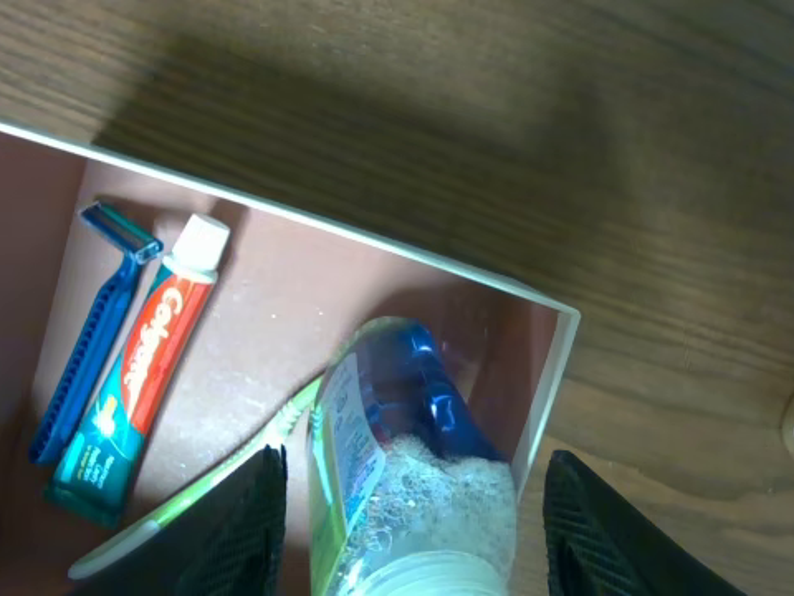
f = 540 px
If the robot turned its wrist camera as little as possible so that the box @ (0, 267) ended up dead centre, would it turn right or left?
Left

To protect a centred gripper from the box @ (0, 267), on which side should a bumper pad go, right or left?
Left

